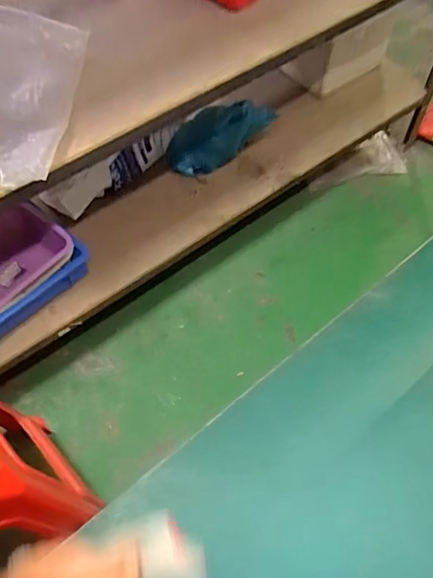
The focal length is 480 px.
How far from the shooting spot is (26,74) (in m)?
0.94

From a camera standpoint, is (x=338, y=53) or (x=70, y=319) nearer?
(x=70, y=319)

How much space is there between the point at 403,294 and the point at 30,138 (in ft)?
2.23

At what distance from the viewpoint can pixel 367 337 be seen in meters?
0.53

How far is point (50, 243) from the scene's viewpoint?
1.20 meters

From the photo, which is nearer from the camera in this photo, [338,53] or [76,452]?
[76,452]

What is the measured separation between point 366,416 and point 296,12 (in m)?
0.95

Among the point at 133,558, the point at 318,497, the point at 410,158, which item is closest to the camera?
the point at 133,558

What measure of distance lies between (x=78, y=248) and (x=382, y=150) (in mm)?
1129

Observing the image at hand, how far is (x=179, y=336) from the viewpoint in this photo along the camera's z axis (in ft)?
4.46

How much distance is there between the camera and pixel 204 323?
4.486ft

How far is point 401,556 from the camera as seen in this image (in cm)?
41.1

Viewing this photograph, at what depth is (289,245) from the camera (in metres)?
1.48

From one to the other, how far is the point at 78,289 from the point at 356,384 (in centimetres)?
85.6

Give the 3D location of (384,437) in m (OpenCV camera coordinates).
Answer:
(0.176, 0.158, 0.472)

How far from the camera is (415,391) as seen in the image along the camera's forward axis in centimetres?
49.6

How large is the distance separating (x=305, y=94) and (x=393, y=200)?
465 millimetres

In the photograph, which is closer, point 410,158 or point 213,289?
point 213,289

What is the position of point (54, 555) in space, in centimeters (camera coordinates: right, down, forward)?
(-13.8, 22.8, 37.2)

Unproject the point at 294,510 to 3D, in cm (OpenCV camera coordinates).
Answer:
(7.8, 22.1, 43.7)

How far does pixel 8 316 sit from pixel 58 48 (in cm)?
54.5

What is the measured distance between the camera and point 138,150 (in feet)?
4.49

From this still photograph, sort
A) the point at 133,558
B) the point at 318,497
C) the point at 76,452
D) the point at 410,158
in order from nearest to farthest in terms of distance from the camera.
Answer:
the point at 133,558, the point at 318,497, the point at 76,452, the point at 410,158
